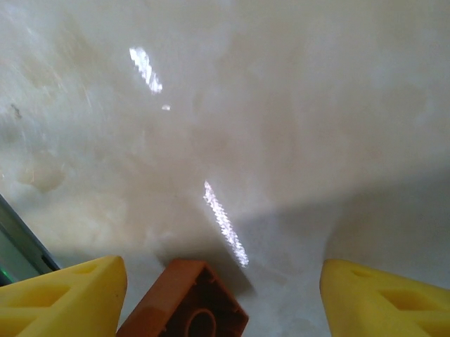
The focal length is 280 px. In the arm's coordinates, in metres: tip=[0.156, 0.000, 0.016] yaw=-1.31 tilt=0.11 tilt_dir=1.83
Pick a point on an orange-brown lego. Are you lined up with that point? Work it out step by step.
Orange-brown lego: at (184, 303)
Spot straight below the gripper: (222, 271)
Error right in the picture ≈ -0.008 m
Error up in the picture ≈ 0.003 m
Picture right, in the arm's axes = (cos(yaw), sin(yaw)) = (cos(-1.31), sin(-1.31)) = (0.258, -0.966)
Picture up, in the arm's axes = (-sin(yaw), cos(yaw)) = (0.966, 0.258)
Move = error right * picture right + error up * picture up = -0.008 * (0.258, -0.966) + 0.003 * (0.966, 0.258) = (0.001, 0.009) m
New position = tip + move = (0.156, 0.000) + (0.001, 0.009) = (0.157, 0.009) m
Distance to move = sqrt(0.001^2 + 0.009^2) = 0.009 m
Lined up (within 0.02 m)? 0.009 < 0.02, so yes
